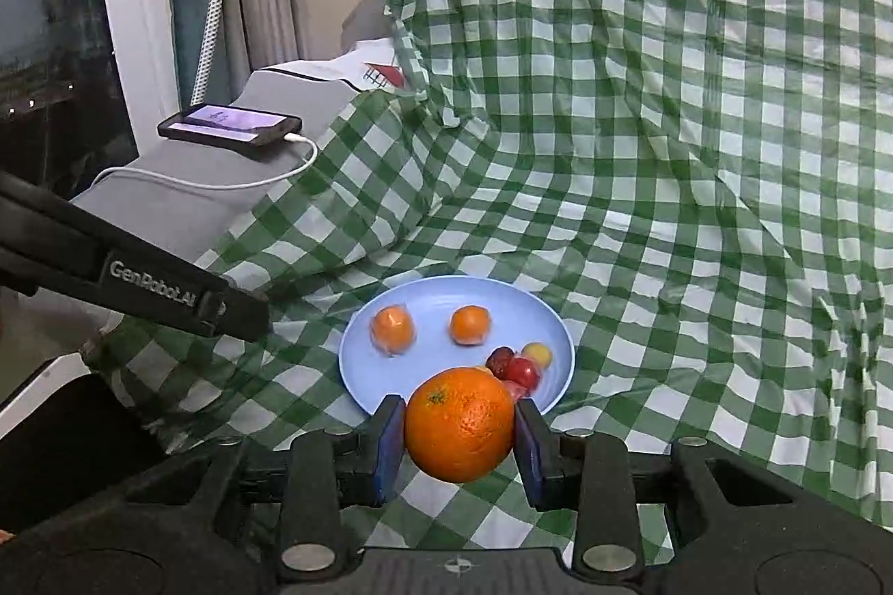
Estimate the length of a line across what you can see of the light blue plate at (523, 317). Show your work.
Actual size ≈ 20.0 cm
Opposite edges: (340, 344), (573, 344)
Apparent size = 573 − 340 = 233 px
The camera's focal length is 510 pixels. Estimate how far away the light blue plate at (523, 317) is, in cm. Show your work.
Depth = focal length × actual size / apparent size = 510 × 20.0 / 233 = 43.8 cm
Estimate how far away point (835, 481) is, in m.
0.309
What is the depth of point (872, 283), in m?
0.482
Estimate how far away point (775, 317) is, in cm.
47.1
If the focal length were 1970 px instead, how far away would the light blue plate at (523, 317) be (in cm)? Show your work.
Depth = focal length × actual size / apparent size = 1970 × 20.0 / 233 = 169.1 cm
